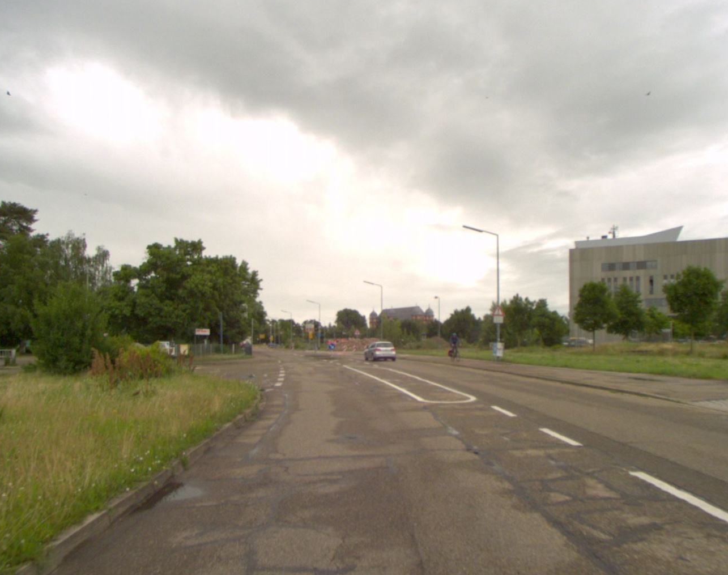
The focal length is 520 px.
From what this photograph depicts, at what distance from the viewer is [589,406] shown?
1235 cm

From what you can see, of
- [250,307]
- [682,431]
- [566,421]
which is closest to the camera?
[682,431]

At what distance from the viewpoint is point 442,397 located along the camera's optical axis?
49.9 feet

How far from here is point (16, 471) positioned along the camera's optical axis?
5.37 meters

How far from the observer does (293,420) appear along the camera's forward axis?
1087 centimetres

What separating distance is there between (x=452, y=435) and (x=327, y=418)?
3.14 m

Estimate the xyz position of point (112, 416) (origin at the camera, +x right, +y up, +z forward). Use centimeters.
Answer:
(-443, -227, 884)

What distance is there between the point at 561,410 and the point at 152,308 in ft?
107

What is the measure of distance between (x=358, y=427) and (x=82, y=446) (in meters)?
4.71

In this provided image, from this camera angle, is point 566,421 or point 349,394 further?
point 349,394

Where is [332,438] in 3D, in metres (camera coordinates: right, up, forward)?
(-0.55, -2.60, 8.65)

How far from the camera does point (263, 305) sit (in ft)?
256

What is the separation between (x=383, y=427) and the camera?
992 centimetres

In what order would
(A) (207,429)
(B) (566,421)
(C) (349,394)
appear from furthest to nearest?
(C) (349,394)
(B) (566,421)
(A) (207,429)

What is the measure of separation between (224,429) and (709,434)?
8.29m

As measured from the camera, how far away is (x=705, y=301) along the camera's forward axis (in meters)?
36.3

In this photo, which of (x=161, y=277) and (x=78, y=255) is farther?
(x=78, y=255)

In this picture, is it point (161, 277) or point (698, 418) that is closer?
point (698, 418)

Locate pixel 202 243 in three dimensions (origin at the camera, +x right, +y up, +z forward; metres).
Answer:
(-13.50, 3.47, 43.64)

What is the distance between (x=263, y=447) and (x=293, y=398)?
7.09 meters

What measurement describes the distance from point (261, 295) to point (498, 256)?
49.1 meters

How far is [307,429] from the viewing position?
969cm

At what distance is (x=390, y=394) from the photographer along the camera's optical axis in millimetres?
16270
